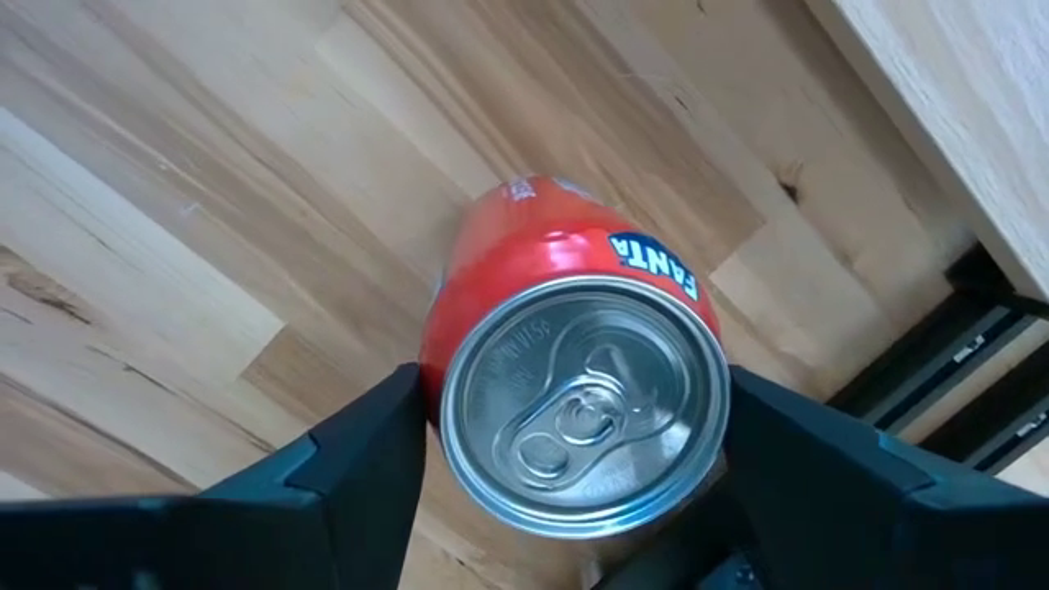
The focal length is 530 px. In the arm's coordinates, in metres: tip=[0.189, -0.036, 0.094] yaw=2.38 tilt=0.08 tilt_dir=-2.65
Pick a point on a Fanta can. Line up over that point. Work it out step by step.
Fanta can: at (564, 394)
Going straight down, the gripper lands at: (585, 386)
Gap right in the picture ≈ -0.006 m
Gap up in the picture ≈ 0.004 m
Picture right, in the arm's axes = (cos(yaw), sin(yaw)) = (cos(2.38), sin(2.38)) = (-0.724, 0.690)
Picture up, in the arm's axes = (-sin(yaw), cos(yaw)) = (-0.690, -0.724)
Move = gap right * picture right + gap up * picture up = -0.006 * (-0.724, 0.690) + 0.004 * (-0.690, -0.724) = (0.002, -0.007) m
New position = tip + move = (0.189, -0.036) + (0.002, -0.007) = (0.191, -0.043) m
Distance to move = sqrt(0.002^2 + (-0.007)^2) = 0.007 m
Lined up before the move (within 0.02 m)? 0.007 < 0.02, so yes
